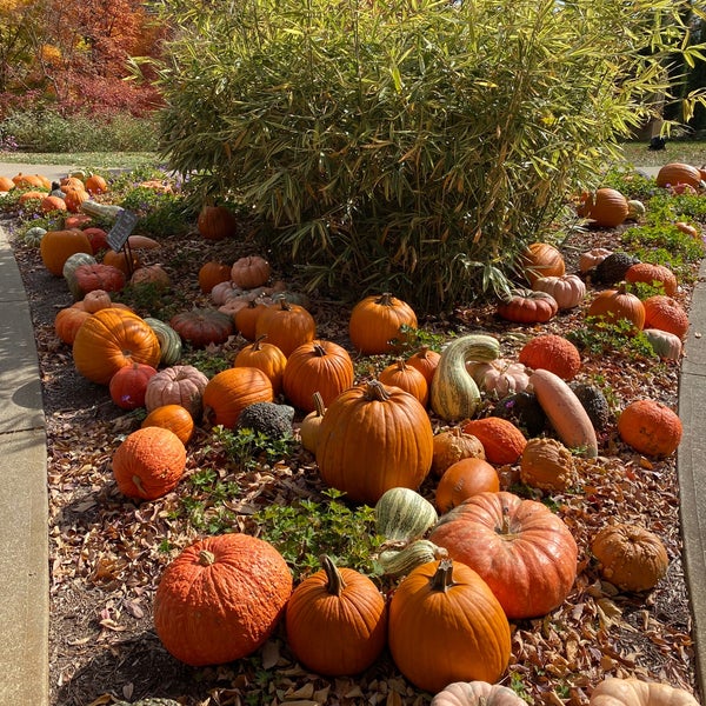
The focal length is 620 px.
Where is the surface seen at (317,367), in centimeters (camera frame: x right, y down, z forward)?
(-20, 8, 340)

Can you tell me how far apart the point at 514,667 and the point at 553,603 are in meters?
0.29

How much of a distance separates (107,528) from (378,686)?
1.39 meters

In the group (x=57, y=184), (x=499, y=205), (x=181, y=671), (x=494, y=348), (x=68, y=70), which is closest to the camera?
(x=181, y=671)

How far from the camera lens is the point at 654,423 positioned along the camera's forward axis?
314 centimetres

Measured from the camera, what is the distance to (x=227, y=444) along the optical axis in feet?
10.0

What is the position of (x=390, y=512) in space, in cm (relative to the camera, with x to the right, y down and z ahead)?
(15, 63, 247)

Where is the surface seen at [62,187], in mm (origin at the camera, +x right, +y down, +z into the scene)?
(-3691, -2104, 7922)

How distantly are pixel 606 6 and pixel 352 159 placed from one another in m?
1.98

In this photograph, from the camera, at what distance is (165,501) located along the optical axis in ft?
9.29

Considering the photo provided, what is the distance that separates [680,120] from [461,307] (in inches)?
784

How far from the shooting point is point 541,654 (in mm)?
2102

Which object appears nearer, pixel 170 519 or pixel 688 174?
pixel 170 519

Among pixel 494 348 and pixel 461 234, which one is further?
pixel 461 234

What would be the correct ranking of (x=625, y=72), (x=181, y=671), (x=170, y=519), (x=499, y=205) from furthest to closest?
(x=625, y=72)
(x=499, y=205)
(x=170, y=519)
(x=181, y=671)

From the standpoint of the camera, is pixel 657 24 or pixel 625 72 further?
pixel 625 72

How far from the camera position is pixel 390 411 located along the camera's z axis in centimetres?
267

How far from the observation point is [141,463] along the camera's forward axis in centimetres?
271

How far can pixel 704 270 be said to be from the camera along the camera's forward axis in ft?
19.6

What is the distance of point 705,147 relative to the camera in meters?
16.4

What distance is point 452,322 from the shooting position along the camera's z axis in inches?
184

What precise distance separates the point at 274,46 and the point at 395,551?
3.73 m

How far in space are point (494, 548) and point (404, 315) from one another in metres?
2.05
